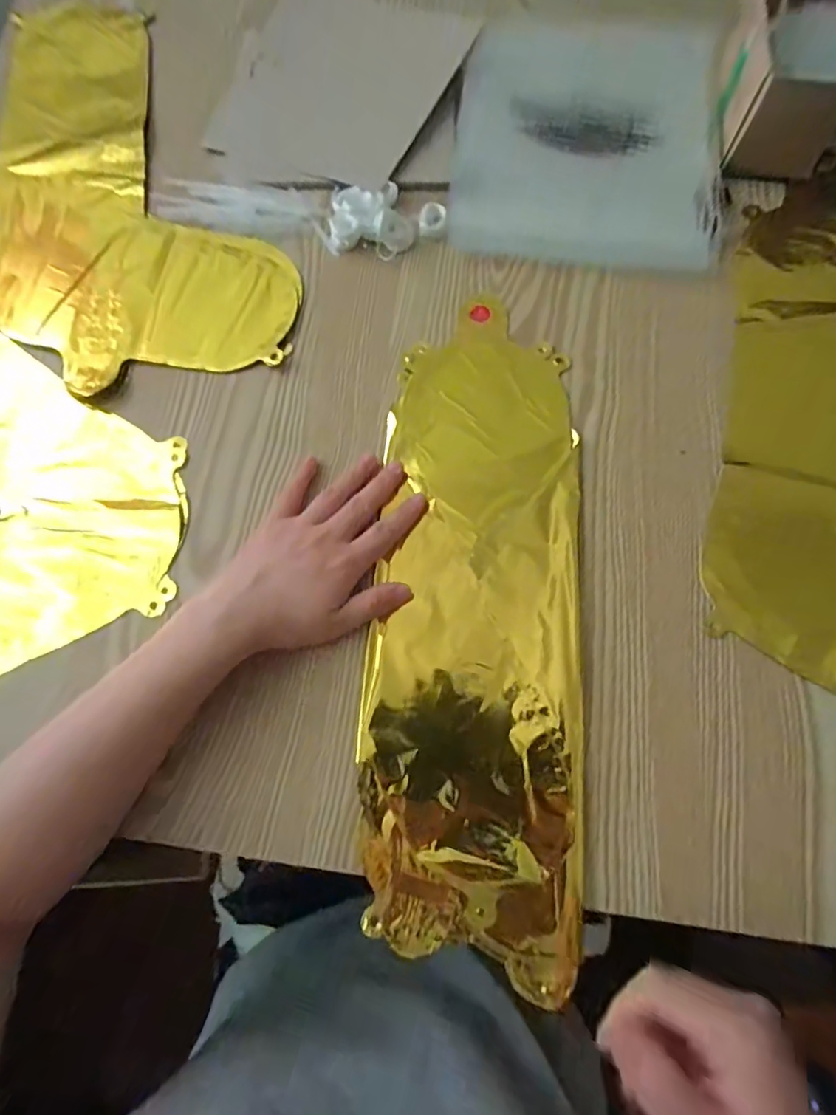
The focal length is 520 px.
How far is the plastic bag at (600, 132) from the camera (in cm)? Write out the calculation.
Edge pixels: (454, 149), (717, 149)
Real size ≈ 21.3 cm
Size in the image = 717 - 454 = 263 px
Distance = focal length × real size / size in the image = 520 × 21.3 / 263 = 42.1 cm
